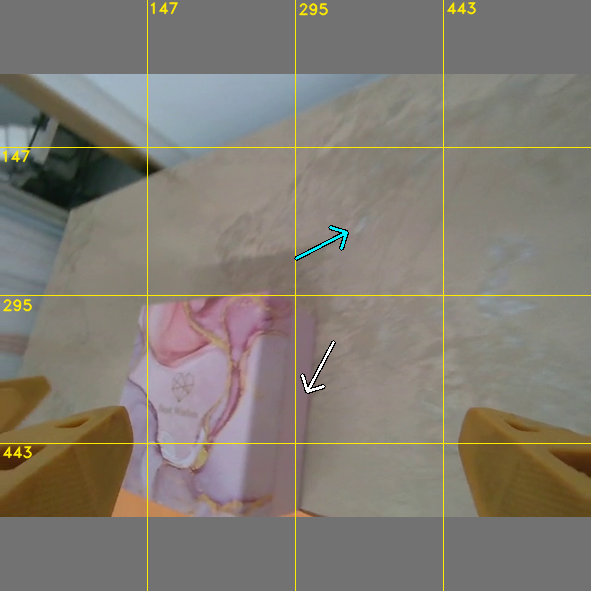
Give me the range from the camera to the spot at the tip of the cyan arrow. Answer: around 31.5 cm
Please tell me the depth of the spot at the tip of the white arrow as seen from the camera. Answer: around 28.5 cm
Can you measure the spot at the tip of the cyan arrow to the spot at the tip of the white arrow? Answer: around 13.8 cm
